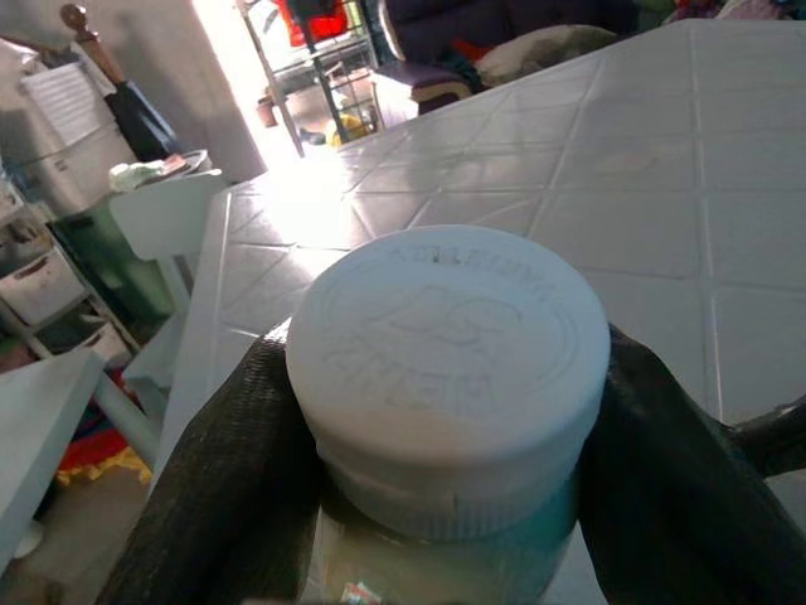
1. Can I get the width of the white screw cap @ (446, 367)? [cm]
It's about 3.9 centimetres across.
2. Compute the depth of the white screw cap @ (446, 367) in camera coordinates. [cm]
Its depth is about 5.9 centimetres.
